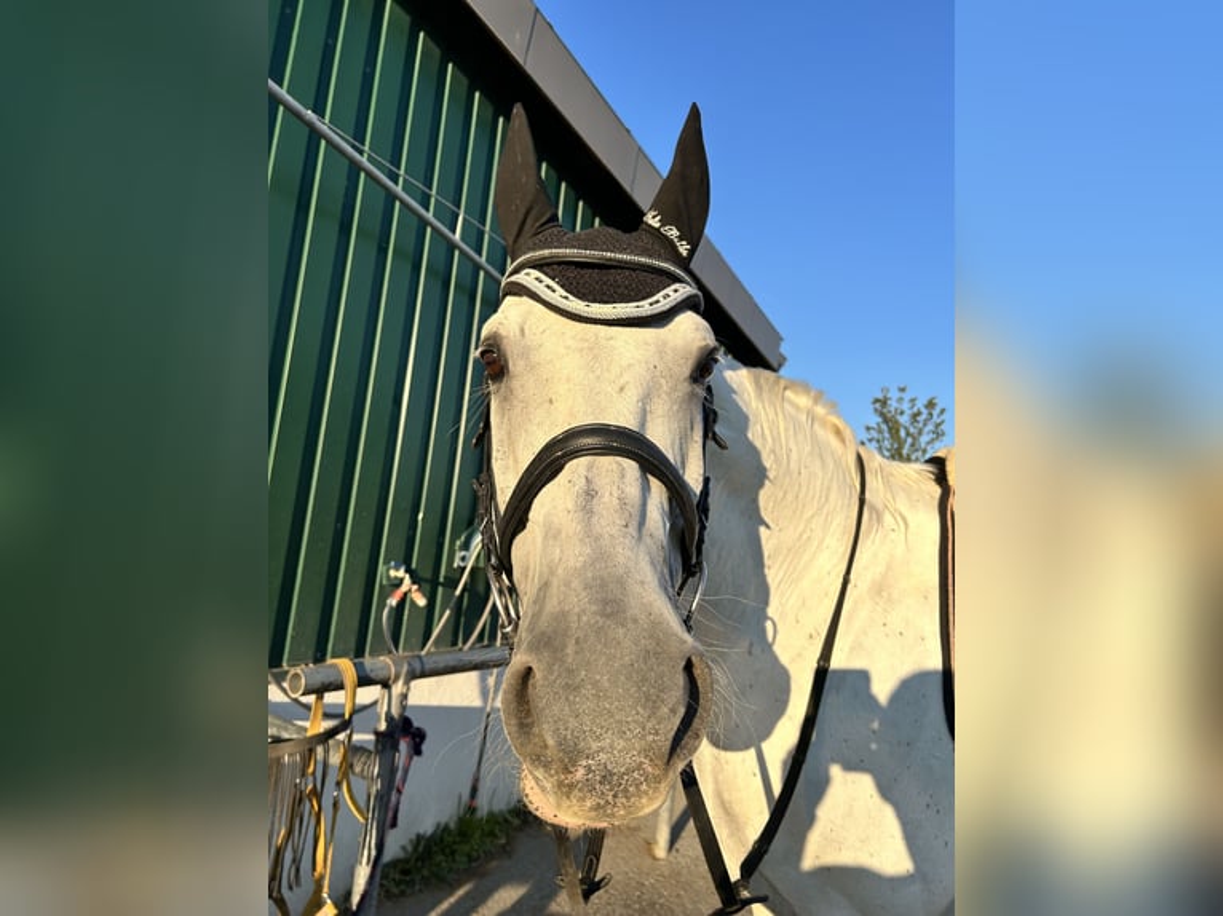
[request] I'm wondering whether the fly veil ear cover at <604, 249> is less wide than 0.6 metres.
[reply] yes
